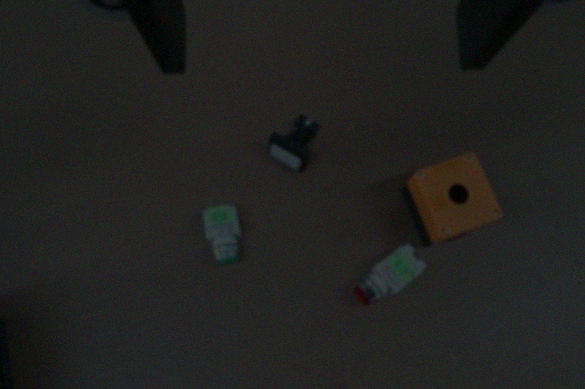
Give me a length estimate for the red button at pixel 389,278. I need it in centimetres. ~8.2 centimeters
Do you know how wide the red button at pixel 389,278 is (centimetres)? ~3.7 centimeters
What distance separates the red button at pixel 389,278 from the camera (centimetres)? ~50.0 centimeters
